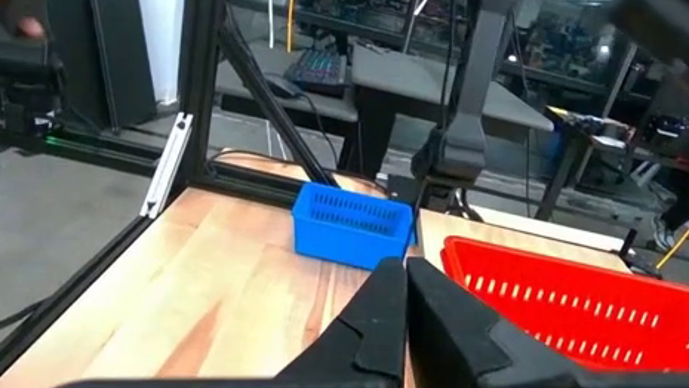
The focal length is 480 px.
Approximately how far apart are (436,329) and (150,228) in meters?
0.578

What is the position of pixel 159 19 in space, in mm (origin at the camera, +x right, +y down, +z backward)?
(-1199, -1131, -3156)

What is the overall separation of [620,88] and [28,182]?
3.801m

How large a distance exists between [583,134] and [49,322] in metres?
2.583

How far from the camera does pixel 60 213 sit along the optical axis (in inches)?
81.70

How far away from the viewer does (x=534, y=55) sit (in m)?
3.748

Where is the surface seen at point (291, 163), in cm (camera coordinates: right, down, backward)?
(-9.3, -5.4, -85.7)

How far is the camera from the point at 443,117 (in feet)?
2.188

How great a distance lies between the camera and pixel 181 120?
66.7 centimetres

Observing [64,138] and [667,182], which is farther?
[667,182]

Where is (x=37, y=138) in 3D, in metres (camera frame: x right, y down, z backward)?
(-0.469, -0.085, -0.750)

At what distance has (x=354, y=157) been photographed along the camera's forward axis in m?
1.089

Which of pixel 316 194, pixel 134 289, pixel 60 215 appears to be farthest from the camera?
pixel 60 215

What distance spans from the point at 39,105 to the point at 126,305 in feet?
1.492

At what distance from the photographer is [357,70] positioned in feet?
3.577

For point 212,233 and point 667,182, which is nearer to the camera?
point 212,233

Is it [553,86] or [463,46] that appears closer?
[463,46]

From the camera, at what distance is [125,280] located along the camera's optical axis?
496 mm

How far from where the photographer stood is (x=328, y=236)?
0.594m

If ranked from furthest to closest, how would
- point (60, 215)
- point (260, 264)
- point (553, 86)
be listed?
1. point (553, 86)
2. point (60, 215)
3. point (260, 264)

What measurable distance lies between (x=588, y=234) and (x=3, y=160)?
2.623 m

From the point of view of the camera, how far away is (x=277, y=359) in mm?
440

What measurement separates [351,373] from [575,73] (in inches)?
163.61
